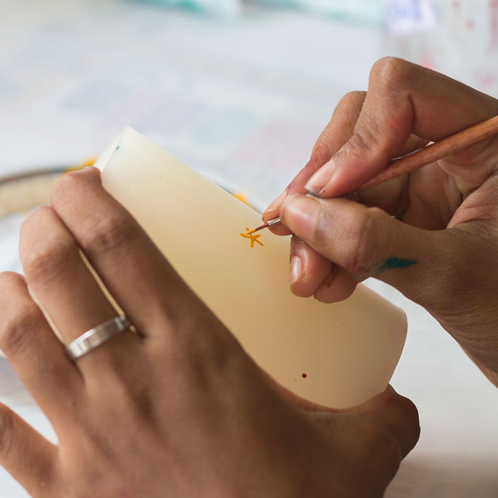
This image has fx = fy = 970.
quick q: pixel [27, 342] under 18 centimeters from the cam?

No

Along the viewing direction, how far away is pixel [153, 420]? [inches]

~11.2 inches

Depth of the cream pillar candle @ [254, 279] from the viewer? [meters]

~0.317 meters

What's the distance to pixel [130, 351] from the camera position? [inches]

~11.3 inches

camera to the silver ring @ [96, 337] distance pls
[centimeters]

~28.6 centimeters

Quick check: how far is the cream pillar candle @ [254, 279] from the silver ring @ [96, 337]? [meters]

~0.058 meters

